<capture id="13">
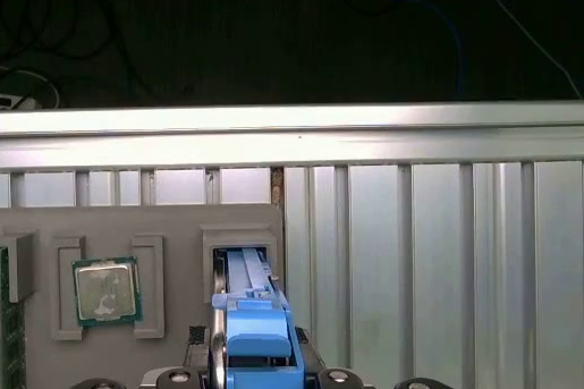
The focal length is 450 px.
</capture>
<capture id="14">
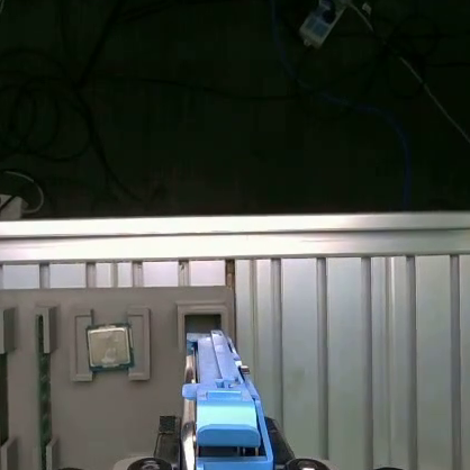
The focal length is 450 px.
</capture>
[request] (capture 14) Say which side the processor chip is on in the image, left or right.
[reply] left
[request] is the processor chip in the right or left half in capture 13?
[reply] left
